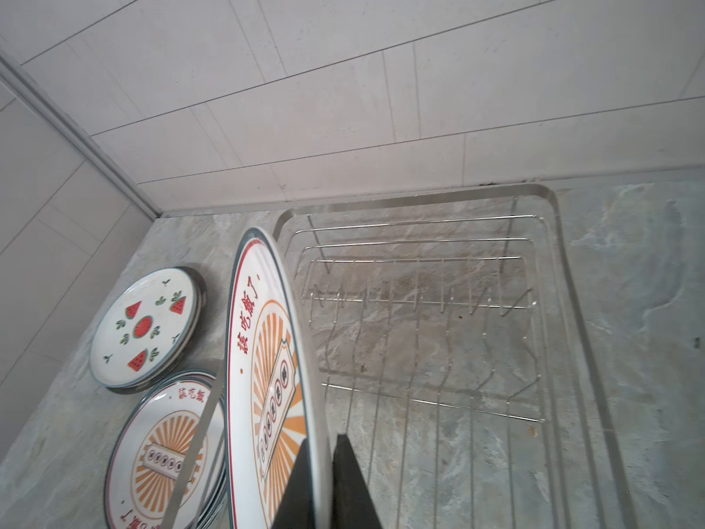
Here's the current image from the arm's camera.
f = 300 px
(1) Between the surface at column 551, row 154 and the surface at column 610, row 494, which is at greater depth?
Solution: The surface at column 551, row 154 is further.
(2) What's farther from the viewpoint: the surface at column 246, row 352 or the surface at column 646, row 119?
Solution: The surface at column 646, row 119 lies farther out.
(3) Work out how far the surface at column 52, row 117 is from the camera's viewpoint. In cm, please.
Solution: The surface at column 52, row 117 sits about 53.5 centimeters away.
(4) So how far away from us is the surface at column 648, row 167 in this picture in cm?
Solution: It's roughly 44.8 centimeters from the lens.
